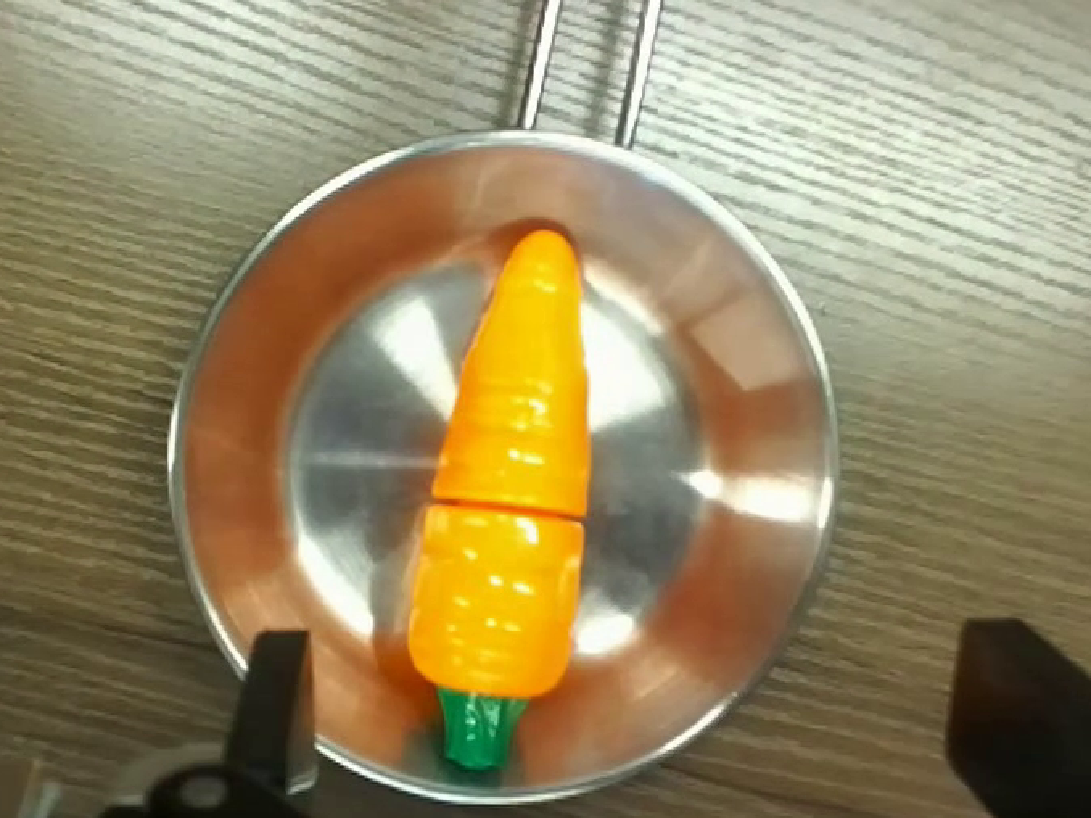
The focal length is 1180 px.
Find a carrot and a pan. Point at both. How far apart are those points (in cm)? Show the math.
Carrot: pixel (501, 535), depth: about 23.9 cm
Pan: pixel (316, 393), depth: about 26.4 cm
Offset across the image: about 5.1 cm
Depth offset = 26.4 - 23.9 = 2.5 cm
Distance = sqrt(offset across the image^2 + depth offset^2) = sqrt(5.1^2 + 2.5^2) = 5.7 cm
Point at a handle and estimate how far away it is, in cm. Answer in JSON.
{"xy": [536, 79], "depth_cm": 25.8}
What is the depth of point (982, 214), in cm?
27.1
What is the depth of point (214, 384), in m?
0.243
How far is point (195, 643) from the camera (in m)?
0.275
